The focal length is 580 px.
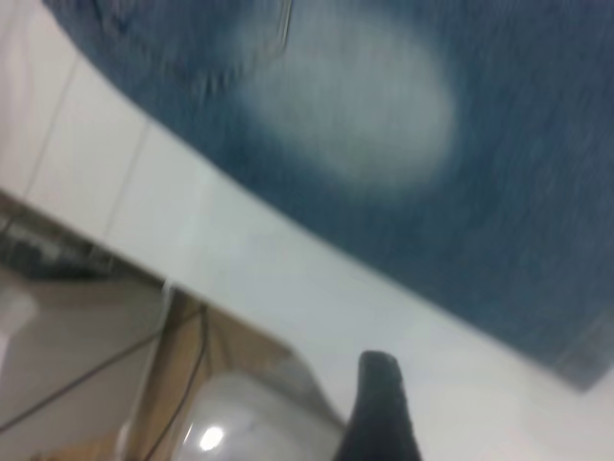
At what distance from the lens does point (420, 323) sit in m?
0.319

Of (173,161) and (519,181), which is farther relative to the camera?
(173,161)

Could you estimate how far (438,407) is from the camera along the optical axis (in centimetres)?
31.3

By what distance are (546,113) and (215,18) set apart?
0.216 m

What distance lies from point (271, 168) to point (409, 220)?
9.5cm

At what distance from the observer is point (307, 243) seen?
1.158 feet

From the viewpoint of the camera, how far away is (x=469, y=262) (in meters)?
0.306

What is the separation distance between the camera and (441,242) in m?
0.313

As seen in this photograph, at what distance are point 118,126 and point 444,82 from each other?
239 mm

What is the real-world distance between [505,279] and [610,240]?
0.168 feet

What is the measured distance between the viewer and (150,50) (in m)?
0.408

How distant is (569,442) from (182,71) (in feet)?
1.041

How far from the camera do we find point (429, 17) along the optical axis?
319 mm

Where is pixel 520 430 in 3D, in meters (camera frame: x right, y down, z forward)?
(0.109, 0.097, 0.294)

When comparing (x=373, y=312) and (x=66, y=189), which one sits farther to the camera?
(x=66, y=189)

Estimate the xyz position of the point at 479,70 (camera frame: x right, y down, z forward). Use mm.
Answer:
(92, -86, 306)

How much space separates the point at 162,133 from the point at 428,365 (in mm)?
237

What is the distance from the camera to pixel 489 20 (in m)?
0.304

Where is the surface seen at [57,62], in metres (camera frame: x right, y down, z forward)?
(-0.191, -0.135, 0.460)

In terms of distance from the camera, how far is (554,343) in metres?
0.286

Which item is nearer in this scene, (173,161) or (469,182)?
(469,182)
